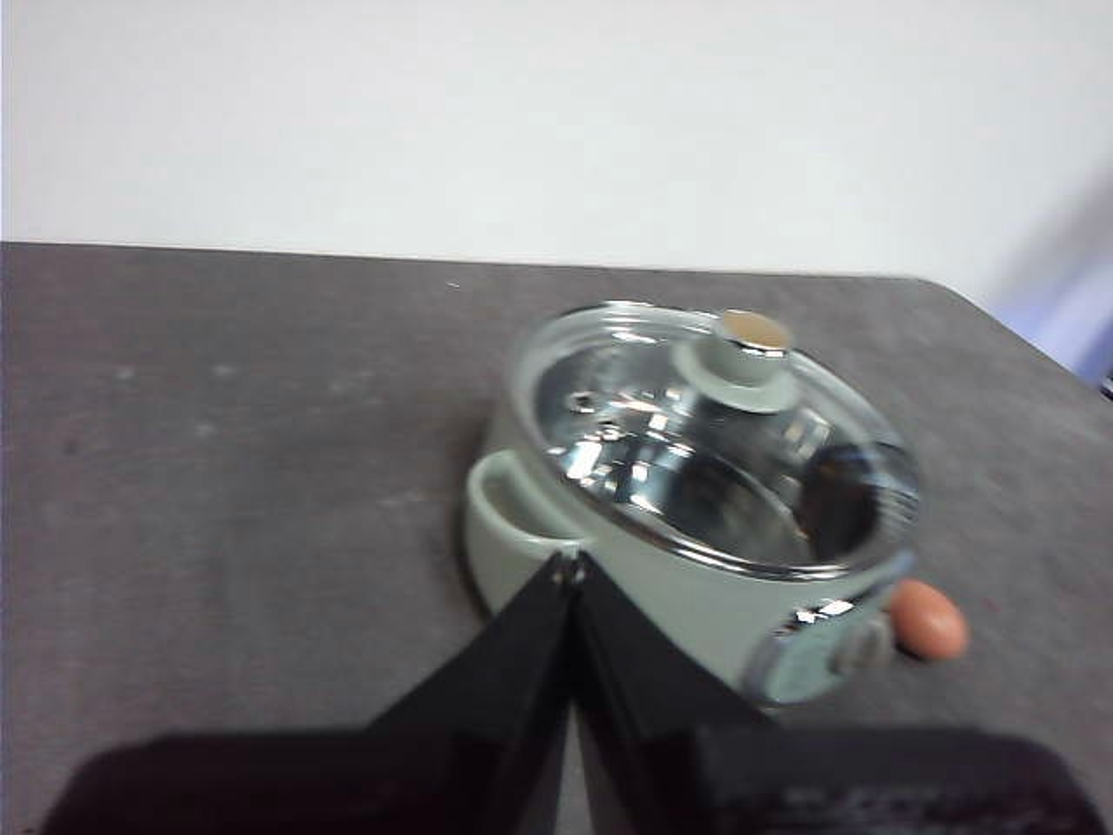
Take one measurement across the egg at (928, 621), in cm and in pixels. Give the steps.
Physical span ≈ 4.4 cm
Edges: (913, 653), (943, 594)
Apparent span = √((943 − 913)² + (653 − 594)²) = 66 px
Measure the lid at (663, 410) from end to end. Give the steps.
Physical span ≈ 23.1 cm
Edges: (522, 350), (913, 518)
Apparent span = √((913 − 522)² + (518 − 350)²) = 426 px
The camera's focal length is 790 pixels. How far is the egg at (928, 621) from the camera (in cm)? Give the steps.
Distance = focal length × physical span / apparent span = 790 × 4.4 / 66 = 52.7 cm
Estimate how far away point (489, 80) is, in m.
0.72
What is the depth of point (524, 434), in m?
0.38
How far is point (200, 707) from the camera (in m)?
0.38
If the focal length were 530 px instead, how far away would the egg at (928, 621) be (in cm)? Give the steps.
Distance = focal length × physical span / apparent span = 530 × 4.4 / 66 = 35.3 cm
